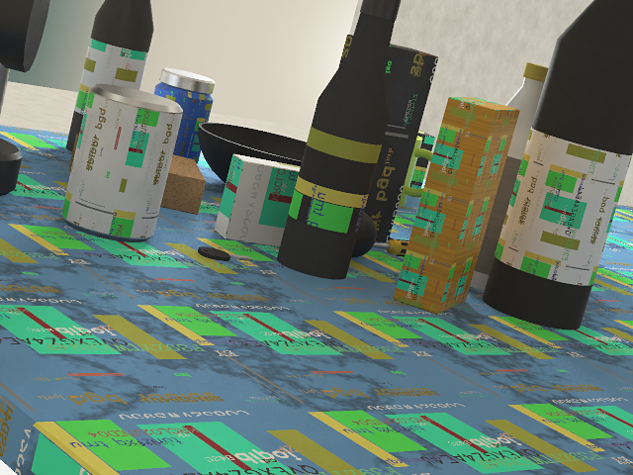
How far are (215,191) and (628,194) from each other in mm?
3496

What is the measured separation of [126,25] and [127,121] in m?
0.347

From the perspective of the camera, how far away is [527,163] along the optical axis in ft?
3.828

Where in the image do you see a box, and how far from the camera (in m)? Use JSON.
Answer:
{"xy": [256, 200], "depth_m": 1.177}

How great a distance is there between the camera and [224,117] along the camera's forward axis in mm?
7040

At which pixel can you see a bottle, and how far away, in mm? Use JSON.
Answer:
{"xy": [341, 152], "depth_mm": 1104}

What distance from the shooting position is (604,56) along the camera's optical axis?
44.14 inches

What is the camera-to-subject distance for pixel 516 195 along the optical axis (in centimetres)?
117.5

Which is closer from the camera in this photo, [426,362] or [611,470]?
[611,470]

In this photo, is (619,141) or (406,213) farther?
(406,213)

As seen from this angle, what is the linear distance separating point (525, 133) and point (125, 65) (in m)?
0.413

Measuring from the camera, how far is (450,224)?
3.578 ft

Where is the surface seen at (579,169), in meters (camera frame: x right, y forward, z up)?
(0.216, 1.138, 0.056)

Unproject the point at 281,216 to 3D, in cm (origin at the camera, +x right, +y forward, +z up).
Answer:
(-3.0, 119.1, 1.8)

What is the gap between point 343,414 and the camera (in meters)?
0.792

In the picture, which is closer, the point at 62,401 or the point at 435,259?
the point at 62,401

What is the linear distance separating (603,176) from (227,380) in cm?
46.9

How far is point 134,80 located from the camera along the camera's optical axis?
1386 millimetres

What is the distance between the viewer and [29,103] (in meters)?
5.799
